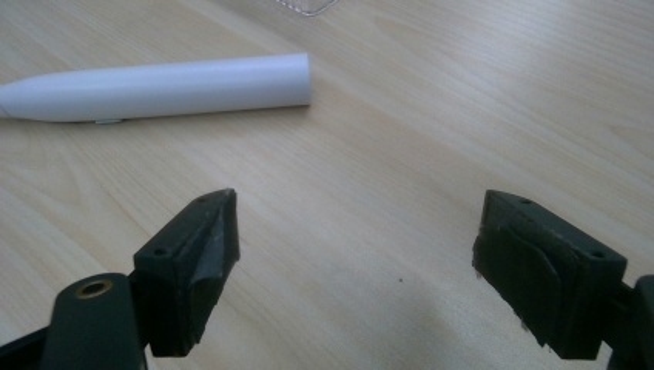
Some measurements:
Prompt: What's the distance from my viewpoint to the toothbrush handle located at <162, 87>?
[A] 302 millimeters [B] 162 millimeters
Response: [B] 162 millimeters

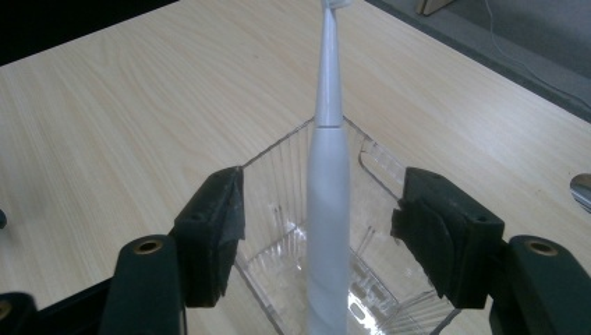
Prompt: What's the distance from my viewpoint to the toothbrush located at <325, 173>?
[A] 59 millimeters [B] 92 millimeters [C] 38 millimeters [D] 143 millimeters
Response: [D] 143 millimeters

